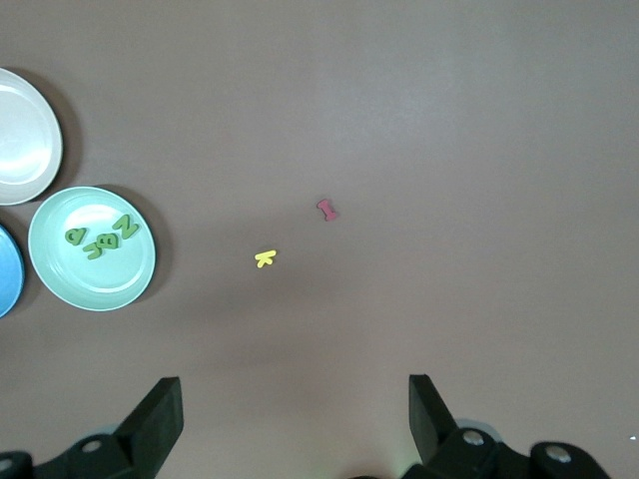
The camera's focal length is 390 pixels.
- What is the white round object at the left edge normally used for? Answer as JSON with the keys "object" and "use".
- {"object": "white plate", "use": "holding or serving food"}
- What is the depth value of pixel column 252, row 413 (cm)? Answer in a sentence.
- I'd estimate 68.0 centimetres.
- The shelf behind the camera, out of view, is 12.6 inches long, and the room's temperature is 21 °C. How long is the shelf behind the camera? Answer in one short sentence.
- The shelf is 12.6 inches long.
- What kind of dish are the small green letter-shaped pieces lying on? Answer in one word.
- Plate
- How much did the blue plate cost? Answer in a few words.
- Can't tell from the photo.
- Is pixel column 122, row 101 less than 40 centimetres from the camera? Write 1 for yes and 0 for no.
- 0
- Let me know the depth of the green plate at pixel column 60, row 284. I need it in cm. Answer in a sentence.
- That's 62.3 centimetres.
